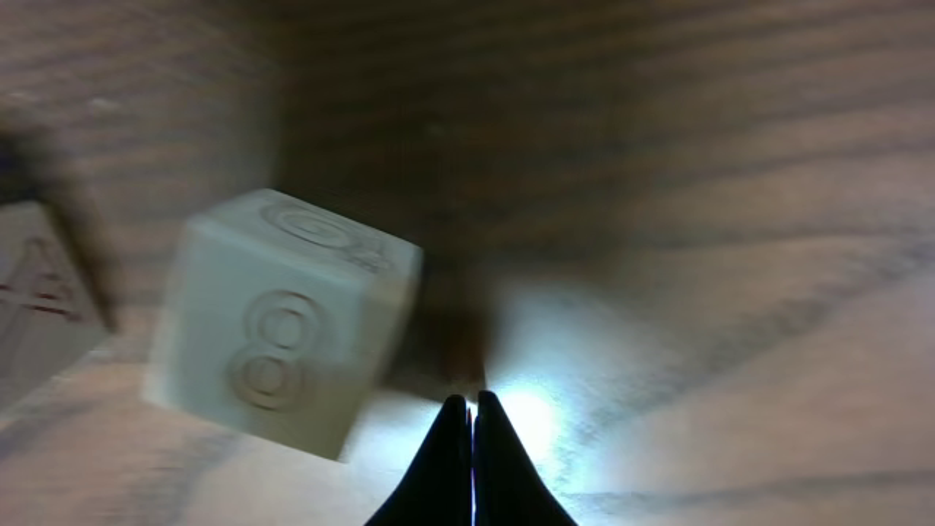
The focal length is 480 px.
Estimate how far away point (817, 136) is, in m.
0.089
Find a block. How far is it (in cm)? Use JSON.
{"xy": [53, 329], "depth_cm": 8.2}
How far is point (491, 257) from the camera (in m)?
0.094
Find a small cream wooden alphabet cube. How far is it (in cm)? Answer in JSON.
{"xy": [294, 284], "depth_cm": 6.3}
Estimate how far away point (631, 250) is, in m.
0.094
